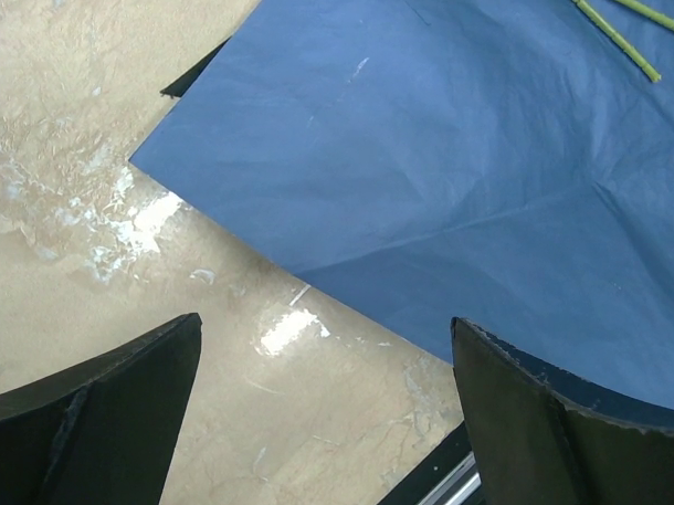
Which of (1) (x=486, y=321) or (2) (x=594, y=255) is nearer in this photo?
(1) (x=486, y=321)

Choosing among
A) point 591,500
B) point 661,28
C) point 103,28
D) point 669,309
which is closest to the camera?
point 591,500

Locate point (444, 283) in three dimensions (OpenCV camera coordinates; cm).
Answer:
(6.6, 1.9, 26.3)

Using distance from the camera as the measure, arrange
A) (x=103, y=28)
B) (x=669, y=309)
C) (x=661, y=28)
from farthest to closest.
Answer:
(x=661, y=28) > (x=669, y=309) > (x=103, y=28)

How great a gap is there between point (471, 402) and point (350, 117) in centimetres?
19.0

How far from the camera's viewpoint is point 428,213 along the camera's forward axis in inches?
10.78

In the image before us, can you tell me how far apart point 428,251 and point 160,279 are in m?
0.167

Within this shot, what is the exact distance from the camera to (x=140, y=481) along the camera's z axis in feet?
0.345

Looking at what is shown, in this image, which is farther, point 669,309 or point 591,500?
point 669,309

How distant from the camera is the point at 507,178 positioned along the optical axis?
29.1cm

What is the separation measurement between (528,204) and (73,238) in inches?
11.55

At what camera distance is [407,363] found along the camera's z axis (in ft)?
1.011

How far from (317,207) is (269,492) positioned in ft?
0.666

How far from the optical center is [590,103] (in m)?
0.308

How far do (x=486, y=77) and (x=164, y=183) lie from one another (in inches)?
8.46

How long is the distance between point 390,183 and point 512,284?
101mm

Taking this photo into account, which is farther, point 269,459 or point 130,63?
point 269,459

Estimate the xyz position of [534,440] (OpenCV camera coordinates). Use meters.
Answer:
(0.039, 0.037, 0.083)

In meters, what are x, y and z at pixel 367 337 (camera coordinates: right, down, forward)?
(0.021, 0.059, 0.300)

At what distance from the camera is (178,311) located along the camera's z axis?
0.274 metres

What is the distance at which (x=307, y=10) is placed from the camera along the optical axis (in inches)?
10.15

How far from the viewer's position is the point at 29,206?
0.822 ft

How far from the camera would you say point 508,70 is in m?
0.289
